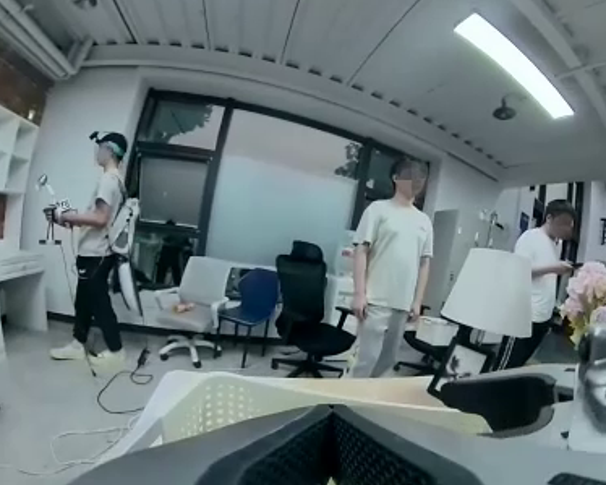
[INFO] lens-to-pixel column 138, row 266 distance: 2.5 m
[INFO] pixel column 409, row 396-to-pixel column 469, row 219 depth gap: 2.0 m
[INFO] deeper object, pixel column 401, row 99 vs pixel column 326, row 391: pixel column 401, row 99
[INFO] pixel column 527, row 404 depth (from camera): 0.1 m
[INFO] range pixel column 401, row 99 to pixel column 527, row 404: 3.1 m
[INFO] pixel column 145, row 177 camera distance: 2.5 m
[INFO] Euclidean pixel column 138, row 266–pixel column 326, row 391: 2.8 m
